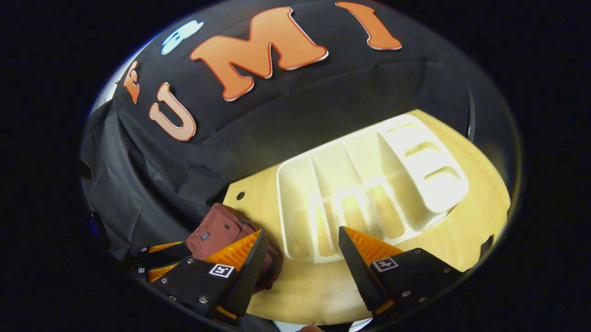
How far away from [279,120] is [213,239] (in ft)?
1.57

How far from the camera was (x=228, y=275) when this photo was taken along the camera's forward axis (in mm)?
62

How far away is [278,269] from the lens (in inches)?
12.01

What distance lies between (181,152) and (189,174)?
0.15 m

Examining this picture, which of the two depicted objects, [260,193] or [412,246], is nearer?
[412,246]

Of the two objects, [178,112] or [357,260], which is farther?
[178,112]

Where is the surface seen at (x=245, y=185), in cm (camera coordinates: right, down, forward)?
(-20.8, 2.2, 64.5)

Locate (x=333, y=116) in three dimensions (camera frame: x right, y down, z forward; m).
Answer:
(0.139, -0.252, 0.470)

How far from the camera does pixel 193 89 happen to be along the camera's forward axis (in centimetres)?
31.9

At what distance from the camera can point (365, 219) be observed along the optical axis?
30.5 centimetres

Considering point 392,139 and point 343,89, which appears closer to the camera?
point 392,139

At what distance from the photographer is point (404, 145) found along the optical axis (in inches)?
8.87

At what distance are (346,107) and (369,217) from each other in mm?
402

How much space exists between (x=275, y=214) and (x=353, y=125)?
17.94 inches

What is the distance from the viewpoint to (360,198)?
34.7cm

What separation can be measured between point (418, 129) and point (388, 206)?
214mm

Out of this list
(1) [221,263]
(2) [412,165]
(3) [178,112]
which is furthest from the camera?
(3) [178,112]

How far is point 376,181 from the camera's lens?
36.2cm

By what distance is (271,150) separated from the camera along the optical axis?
57.6 centimetres

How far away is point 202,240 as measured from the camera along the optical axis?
38.7 centimetres

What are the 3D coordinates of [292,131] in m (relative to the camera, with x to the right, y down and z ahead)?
(0.001, -0.197, 0.512)

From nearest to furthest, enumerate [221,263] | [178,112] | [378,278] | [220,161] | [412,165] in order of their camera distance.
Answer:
[378,278] → [221,263] → [412,165] → [178,112] → [220,161]

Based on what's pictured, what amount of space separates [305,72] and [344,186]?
381 millimetres
